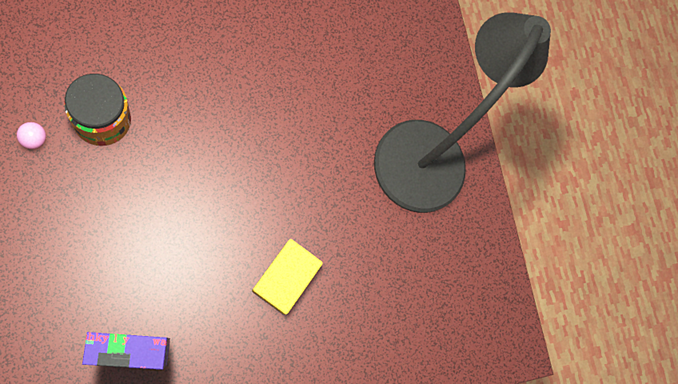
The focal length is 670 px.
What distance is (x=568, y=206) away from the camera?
2098 millimetres

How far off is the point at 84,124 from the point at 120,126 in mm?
58

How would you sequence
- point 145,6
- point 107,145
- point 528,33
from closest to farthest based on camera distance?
point 528,33 < point 107,145 < point 145,6

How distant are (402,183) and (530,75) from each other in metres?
0.266

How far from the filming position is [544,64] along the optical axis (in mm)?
1017

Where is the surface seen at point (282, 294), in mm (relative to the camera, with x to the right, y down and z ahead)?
(-86, 157, 1017)

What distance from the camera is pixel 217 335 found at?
39.88 inches

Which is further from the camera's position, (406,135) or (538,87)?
(538,87)

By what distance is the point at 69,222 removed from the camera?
1.001 meters

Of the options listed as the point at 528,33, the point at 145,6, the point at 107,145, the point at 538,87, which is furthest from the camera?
the point at 538,87

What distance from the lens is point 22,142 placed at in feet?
3.218

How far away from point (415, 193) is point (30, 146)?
601 mm

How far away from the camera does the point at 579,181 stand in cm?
212.6

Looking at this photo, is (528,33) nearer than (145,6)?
Yes

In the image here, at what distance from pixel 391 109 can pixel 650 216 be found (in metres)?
1.373

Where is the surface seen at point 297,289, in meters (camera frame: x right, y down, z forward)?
(-0.063, 0.149, 1.023)

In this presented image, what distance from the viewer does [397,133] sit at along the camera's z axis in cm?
113.0

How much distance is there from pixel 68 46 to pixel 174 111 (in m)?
0.194

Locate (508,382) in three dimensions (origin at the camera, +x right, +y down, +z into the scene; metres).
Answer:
(0.278, 0.314, 1.097)

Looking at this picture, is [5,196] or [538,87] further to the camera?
[538,87]

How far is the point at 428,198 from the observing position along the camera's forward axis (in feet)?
3.663

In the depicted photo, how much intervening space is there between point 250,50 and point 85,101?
295mm

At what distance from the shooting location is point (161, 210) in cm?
103.5
